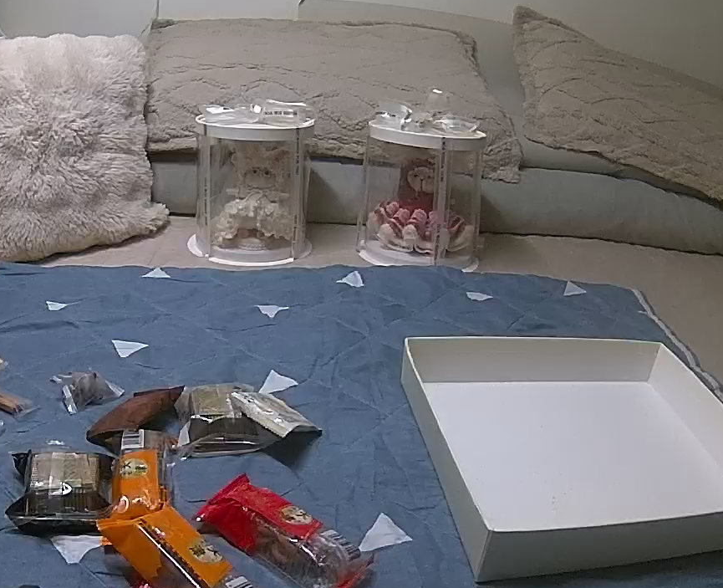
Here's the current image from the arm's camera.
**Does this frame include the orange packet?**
yes

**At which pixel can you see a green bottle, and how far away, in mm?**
not in view

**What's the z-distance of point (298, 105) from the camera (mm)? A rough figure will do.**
990 millimeters

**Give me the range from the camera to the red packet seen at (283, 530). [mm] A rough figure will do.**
402 millimeters

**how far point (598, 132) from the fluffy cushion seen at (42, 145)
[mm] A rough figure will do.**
1055 millimeters

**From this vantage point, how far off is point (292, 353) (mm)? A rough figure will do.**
683 millimeters

